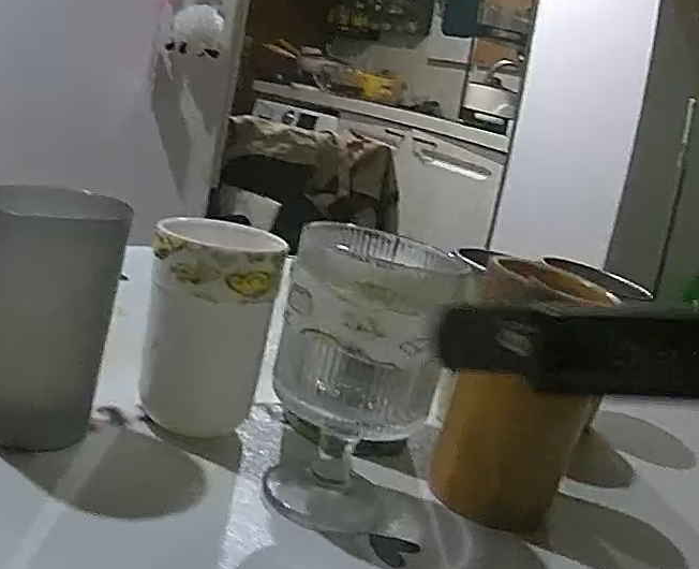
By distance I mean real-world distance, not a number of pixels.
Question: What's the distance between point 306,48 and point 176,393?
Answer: 3.536m

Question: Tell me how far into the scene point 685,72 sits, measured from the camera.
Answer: 1.941m

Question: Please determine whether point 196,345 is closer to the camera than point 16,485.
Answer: No

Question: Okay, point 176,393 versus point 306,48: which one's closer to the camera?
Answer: Point 176,393

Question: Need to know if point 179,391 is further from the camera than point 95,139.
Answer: No

